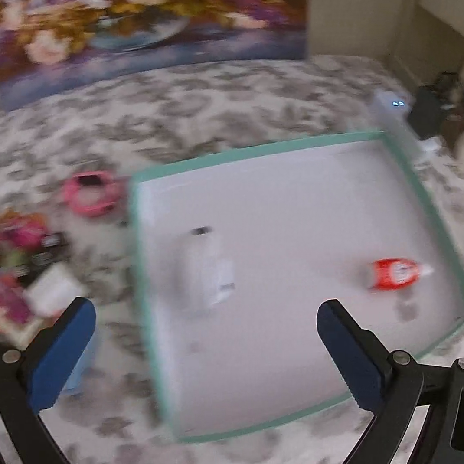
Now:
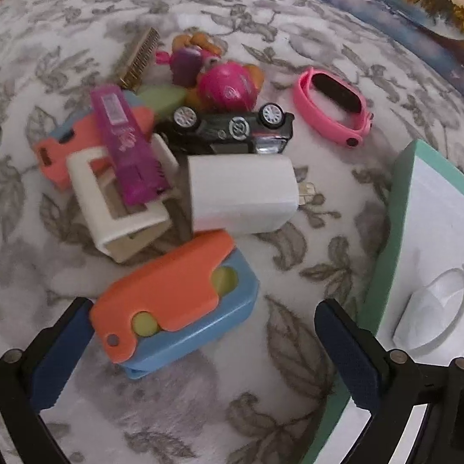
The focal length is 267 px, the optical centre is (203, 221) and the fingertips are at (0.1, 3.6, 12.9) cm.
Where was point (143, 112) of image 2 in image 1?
[9, 276]
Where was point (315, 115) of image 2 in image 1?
[83, 210]
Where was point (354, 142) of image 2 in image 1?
[110, 207]
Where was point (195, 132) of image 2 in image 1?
[28, 274]
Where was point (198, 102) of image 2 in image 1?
[25, 254]
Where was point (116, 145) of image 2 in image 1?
[6, 302]
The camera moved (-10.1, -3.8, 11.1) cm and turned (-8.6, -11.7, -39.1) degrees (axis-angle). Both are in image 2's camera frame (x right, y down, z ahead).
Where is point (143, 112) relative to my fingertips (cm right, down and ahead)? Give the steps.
In image 1: (9, 276)
Lens distortion: too large to triangulate
Depth: about 13.7 cm
Right of the camera: about -3.3 cm
Down from the camera: about -6.0 cm
Offset = (right, down, depth) - fingertips = (-3.3, -6.0, 13.7) - (0.1, 3.6, 12.9) = (-3.4, -9.6, 0.8) cm
Between the fingers? no
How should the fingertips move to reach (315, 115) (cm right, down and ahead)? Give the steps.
In image 1: (83, 210)
Lens distortion: too large to triangulate
Depth: about 15.2 cm
Right of the camera: about 7.2 cm
Down from the camera: about -6.8 cm
Offset = (right, down, depth) - fingertips = (7.2, -6.8, 15.2) - (0.1, 3.6, 12.9) = (7.1, -10.4, 2.3) cm
Between the fingers? no
